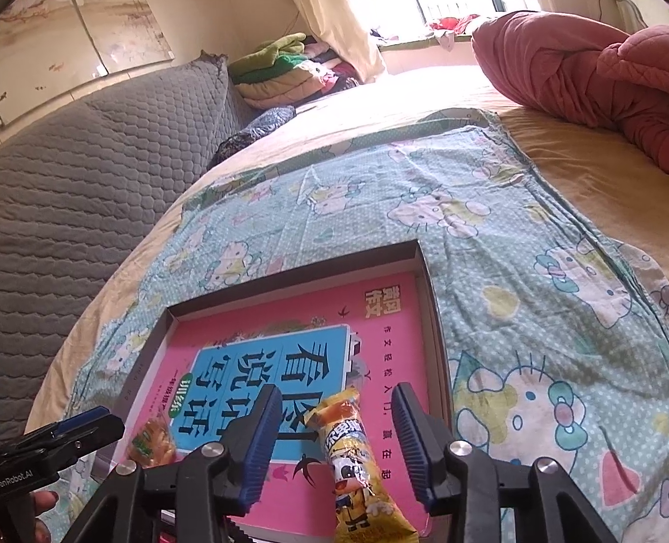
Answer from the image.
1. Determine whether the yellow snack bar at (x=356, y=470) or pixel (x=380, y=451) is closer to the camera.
the yellow snack bar at (x=356, y=470)
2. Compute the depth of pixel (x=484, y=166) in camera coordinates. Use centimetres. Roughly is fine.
about 37 cm
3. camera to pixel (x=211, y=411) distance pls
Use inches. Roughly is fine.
about 9 in
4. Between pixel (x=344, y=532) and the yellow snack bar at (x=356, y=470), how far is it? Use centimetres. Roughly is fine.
about 3 cm
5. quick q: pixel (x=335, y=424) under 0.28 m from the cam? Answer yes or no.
yes
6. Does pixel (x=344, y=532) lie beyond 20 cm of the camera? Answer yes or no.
no
